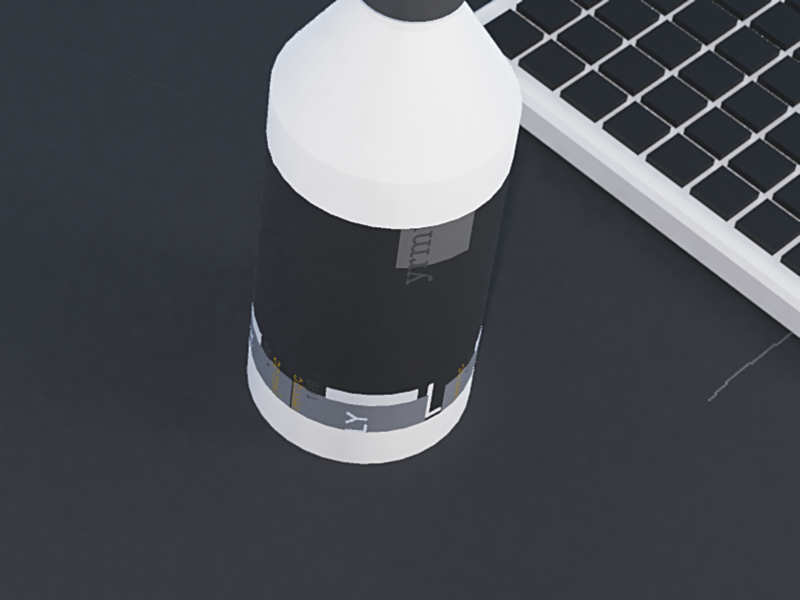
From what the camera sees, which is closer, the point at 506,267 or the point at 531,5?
the point at 506,267

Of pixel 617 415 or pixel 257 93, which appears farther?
pixel 257 93

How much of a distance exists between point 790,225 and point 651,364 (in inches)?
2.63

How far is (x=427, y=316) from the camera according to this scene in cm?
71.5

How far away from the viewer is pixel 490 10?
875 millimetres

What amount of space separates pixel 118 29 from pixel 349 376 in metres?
0.197

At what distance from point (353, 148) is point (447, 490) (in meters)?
0.133

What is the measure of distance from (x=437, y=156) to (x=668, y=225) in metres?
0.175

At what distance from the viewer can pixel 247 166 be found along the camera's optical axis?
0.836 meters

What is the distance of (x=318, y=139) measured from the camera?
0.673 metres

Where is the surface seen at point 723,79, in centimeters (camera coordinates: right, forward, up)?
(10.8, 85.9, 7.3)

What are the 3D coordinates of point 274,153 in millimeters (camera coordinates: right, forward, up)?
(-34, 693, 39)

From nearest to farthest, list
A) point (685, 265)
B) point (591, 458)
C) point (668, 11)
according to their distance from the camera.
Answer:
1. point (591, 458)
2. point (685, 265)
3. point (668, 11)

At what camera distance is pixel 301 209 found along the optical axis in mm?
692

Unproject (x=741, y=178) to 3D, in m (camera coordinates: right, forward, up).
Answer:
(0.111, 0.834, 0.039)

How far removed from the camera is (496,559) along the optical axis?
0.744m

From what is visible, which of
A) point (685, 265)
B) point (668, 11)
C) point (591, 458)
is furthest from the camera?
point (668, 11)

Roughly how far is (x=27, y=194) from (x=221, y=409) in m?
0.105

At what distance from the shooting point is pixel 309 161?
67.7cm

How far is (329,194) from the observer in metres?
0.680

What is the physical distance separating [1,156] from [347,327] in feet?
0.553

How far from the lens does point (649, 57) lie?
2.830ft
